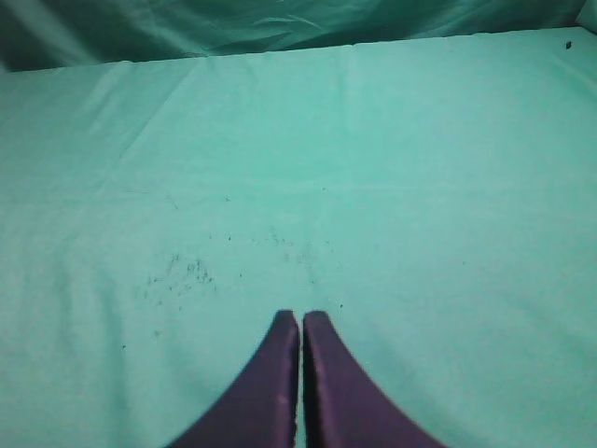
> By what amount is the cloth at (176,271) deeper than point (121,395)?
It's 8 centimetres farther away.
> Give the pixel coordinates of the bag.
I can't see the bag here.
